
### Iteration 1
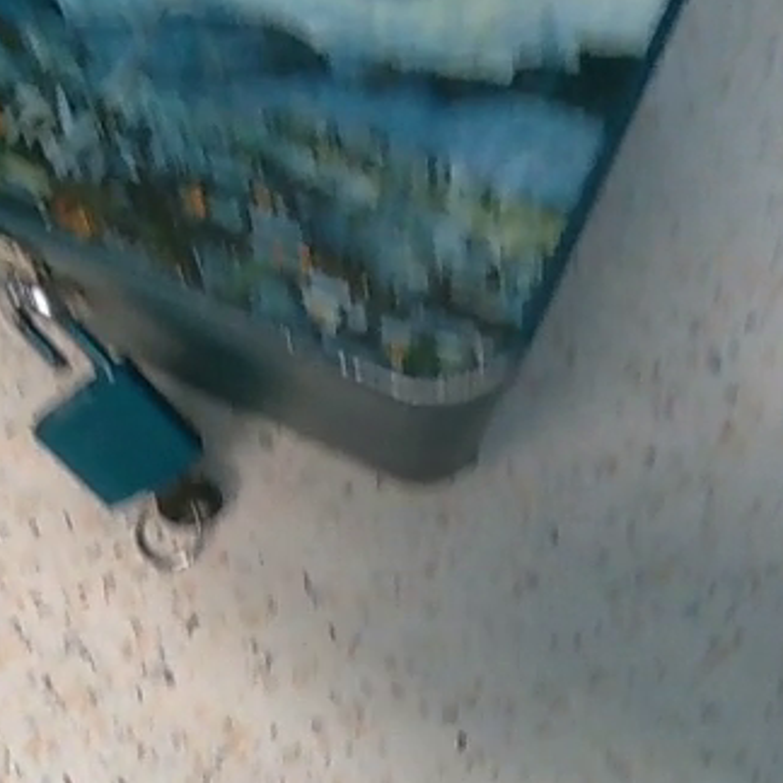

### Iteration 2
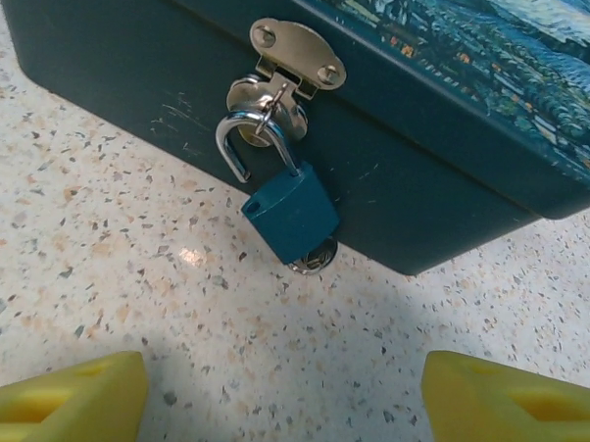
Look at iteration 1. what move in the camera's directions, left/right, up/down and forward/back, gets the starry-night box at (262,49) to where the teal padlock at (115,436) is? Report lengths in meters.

left by 0.031, then down by 0.060, then forward by 0.041

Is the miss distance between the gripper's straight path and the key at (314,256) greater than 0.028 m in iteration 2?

Nope.

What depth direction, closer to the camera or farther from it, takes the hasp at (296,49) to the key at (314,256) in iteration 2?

farther

